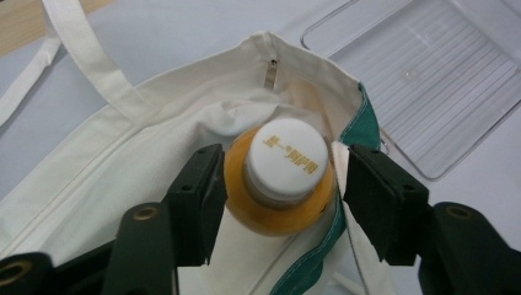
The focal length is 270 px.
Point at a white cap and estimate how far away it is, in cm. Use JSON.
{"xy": [286, 159], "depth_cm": 9.8}
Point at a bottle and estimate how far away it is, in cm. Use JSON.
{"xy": [279, 177], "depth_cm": 9.6}
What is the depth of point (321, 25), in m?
0.318
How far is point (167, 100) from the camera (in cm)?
22.3
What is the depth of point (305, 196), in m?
0.106
